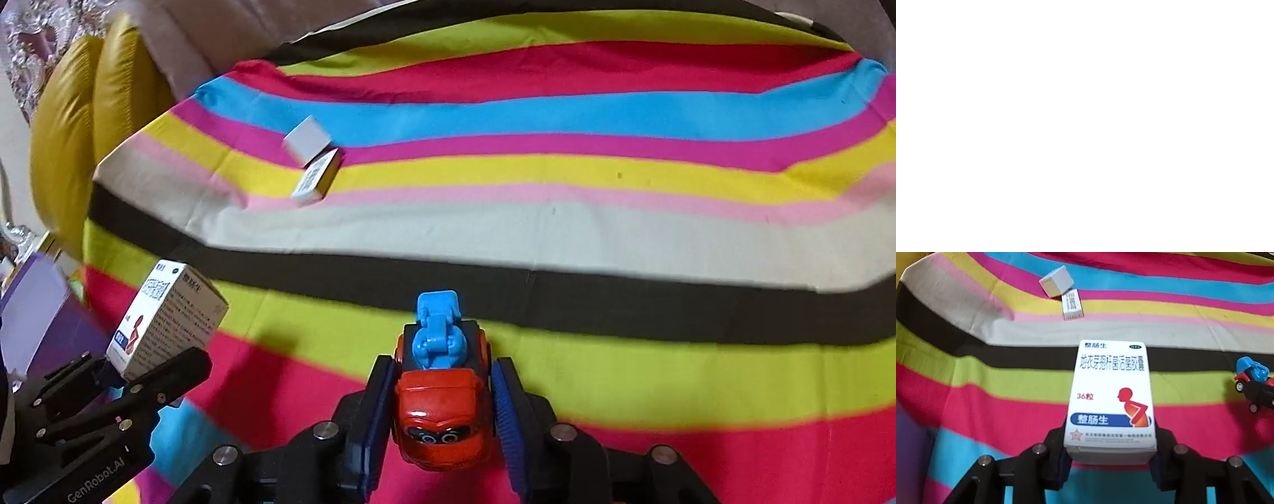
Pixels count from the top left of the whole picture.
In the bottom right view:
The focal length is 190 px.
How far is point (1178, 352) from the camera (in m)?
0.232
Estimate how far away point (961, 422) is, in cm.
15.6
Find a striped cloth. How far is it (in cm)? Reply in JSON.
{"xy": [1200, 332], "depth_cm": 26.6}
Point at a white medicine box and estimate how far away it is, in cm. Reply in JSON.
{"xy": [1110, 400], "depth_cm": 10.3}
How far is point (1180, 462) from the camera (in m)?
0.074
